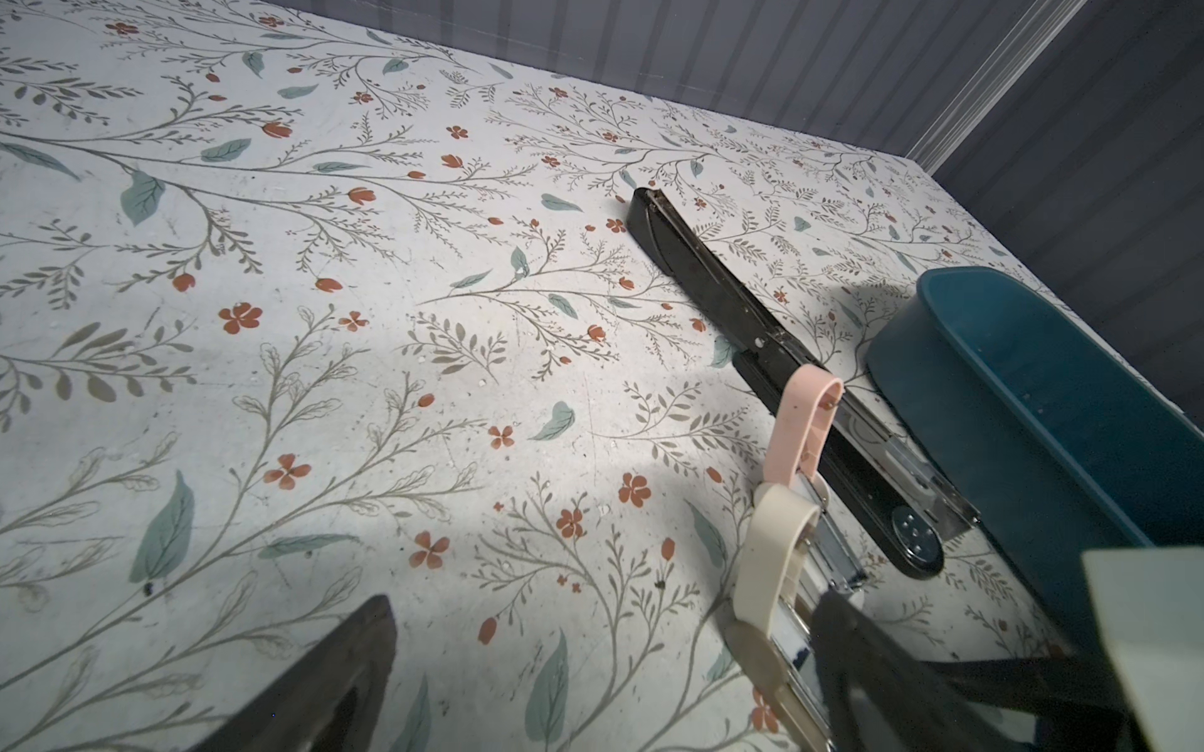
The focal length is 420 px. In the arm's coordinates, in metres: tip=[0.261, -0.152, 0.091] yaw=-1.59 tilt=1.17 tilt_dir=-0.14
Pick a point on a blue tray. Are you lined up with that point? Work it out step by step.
Blue tray: at (1063, 476)
Going straight down, the gripper lands at: (536, 670)
Error right in the picture ≈ 0.260 m
Error up in the picture ≈ 0.079 m
Picture right, in the arm's axes = (cos(yaw), sin(yaw)) = (cos(-1.59), sin(-1.59)) = (-0.019, -1.000)
Picture up, in the arm's axes = (-sin(yaw), cos(yaw)) = (1.000, -0.019)
Move = error right × picture right + error up × picture up = 0.260 × (-0.019, -1.000) + 0.079 × (1.000, -0.019) = (0.074, -0.262) m
New position = tip + move = (0.261, -0.152) + (0.074, -0.262) = (0.335, -0.414) m
Length of the move = √(0.074² + (-0.262)²) = 0.272 m
Lined up (within 0.02 m)? 0.272 ≥ 0.02, so no
